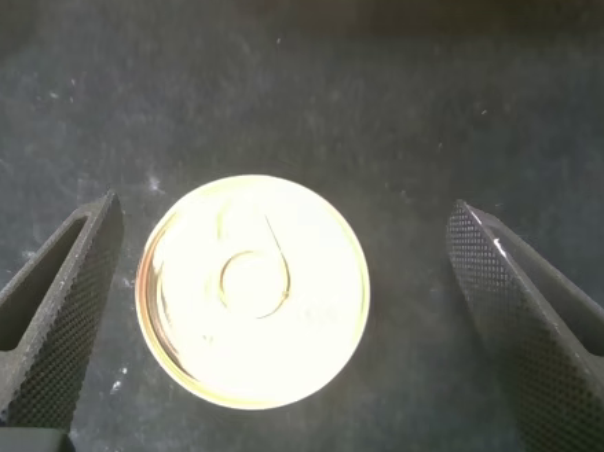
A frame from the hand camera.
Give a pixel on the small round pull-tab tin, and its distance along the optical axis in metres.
(253,289), 0.13 meters
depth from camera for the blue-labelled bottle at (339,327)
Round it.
I don't see any blue-labelled bottle in this image.
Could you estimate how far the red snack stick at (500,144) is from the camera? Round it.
This image doesn't seem to have a red snack stick in it.
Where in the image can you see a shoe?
I don't see the shoe anywhere in the frame.
